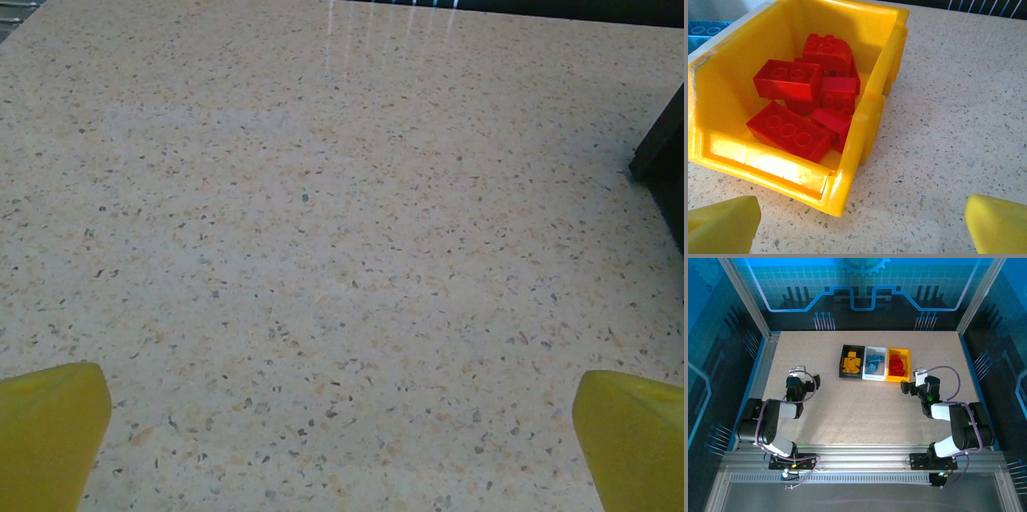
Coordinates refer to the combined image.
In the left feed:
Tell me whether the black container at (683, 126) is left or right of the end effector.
right
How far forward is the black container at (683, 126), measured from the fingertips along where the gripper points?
Roughly 0.161 m.
